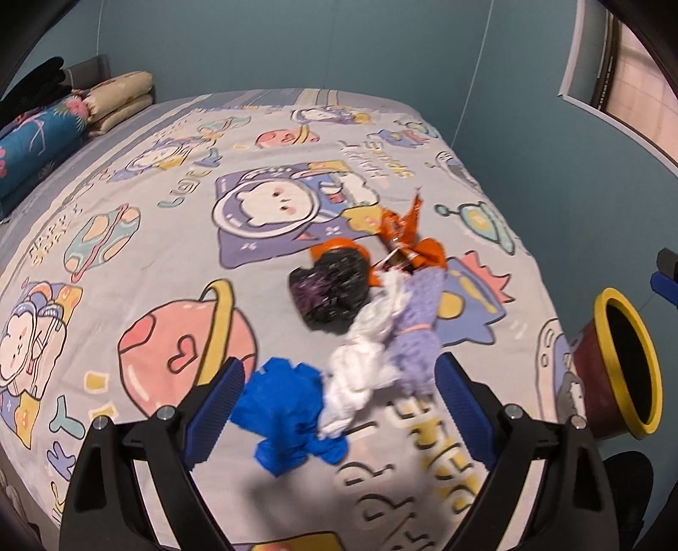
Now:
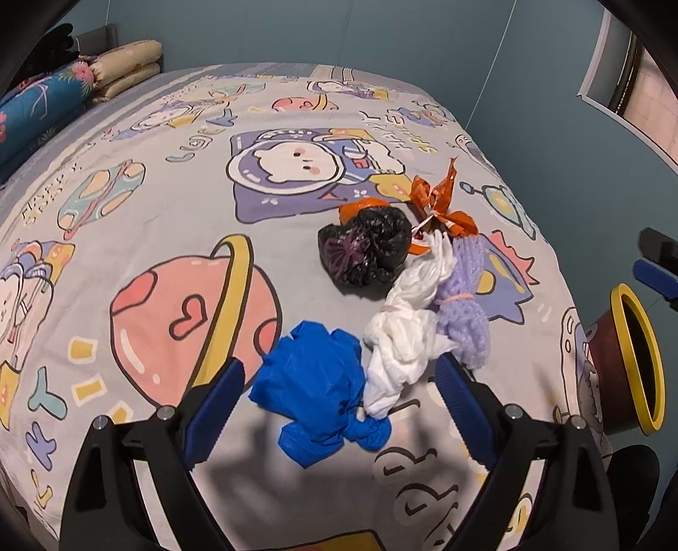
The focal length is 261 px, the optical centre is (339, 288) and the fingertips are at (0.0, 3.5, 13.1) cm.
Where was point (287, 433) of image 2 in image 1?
[262, 448]
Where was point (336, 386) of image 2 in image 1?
[293, 412]
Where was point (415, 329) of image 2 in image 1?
[366, 362]
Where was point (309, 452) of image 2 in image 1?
[280, 463]
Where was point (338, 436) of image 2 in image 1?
[300, 452]
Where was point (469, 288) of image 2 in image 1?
[425, 319]
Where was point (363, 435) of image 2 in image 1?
[322, 451]
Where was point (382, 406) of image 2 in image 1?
[335, 427]
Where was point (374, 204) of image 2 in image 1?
[338, 245]
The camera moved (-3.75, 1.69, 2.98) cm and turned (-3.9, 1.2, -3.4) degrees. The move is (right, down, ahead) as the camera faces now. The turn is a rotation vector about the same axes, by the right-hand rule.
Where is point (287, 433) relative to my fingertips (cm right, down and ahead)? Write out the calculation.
In image 1: (262, 448)
Lens distortion: too large to triangulate
Depth ≈ 14.0 cm
Right of the camera ≈ -3.1 cm
Down from the camera ≈ 8.9 cm
Offset = (right, down, depth) - fingertips = (-3.1, 8.9, 14.0) - (0.0, 3.5, 13.1) = (-3.1, 5.4, 0.9) cm
Between the fingers? no
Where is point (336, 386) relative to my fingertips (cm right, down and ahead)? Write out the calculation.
In image 1: (293, 412)
Lens distortion: too large to triangulate
Depth ≈ 13.6 cm
Right of the camera ≈ -0.2 cm
Down from the camera ≈ 5.4 cm
Offset = (right, down, depth) - fingertips = (-0.2, 5.4, 13.6) - (0.0, 3.5, 13.1) = (-0.2, 1.9, 0.5) cm
Between the fingers? no
